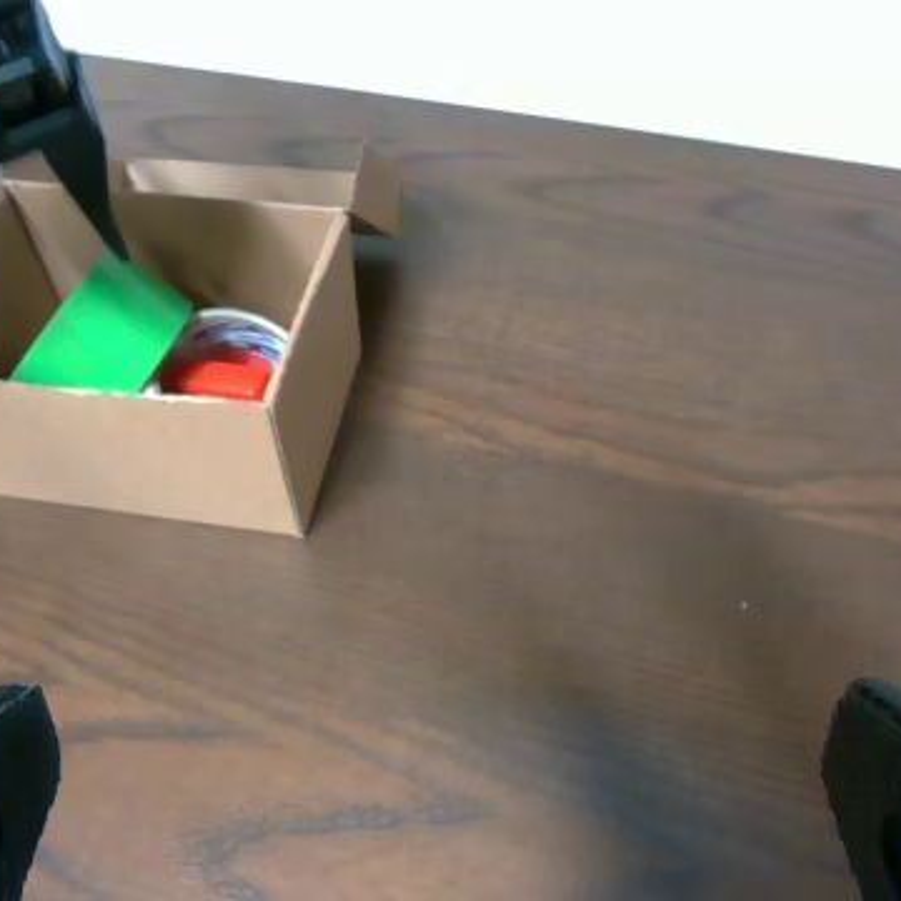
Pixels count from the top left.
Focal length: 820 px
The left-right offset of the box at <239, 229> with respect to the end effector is 10.5 centimetres to the left.
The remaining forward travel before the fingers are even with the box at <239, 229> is 35.9 centimetres.
